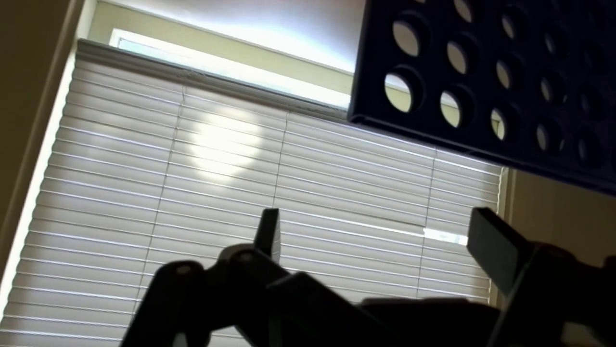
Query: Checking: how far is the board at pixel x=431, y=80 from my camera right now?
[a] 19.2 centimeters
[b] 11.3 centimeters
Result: [a]
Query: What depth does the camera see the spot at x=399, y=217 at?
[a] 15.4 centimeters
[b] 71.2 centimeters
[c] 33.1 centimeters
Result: [b]
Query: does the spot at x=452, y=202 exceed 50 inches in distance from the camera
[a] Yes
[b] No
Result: [b]
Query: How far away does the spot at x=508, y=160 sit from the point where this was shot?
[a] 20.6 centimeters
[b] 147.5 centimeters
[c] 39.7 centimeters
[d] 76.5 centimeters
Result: [a]
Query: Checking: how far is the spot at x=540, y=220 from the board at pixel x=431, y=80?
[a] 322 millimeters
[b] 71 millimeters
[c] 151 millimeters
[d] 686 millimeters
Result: [d]
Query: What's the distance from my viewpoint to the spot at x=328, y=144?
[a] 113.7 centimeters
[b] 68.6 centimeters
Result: [b]
